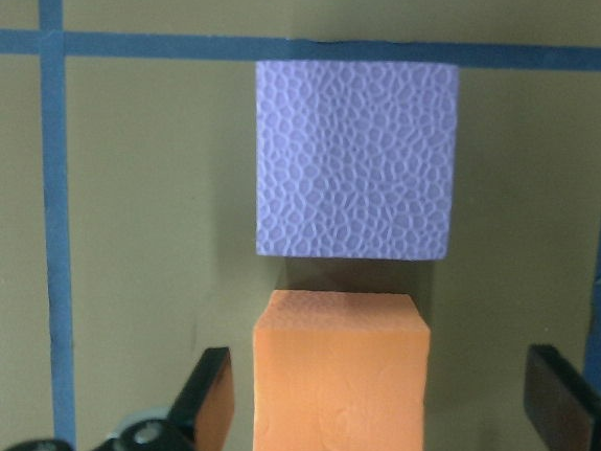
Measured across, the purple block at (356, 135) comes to 5.9 cm.
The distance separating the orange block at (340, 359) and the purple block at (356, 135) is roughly 7.2 cm.
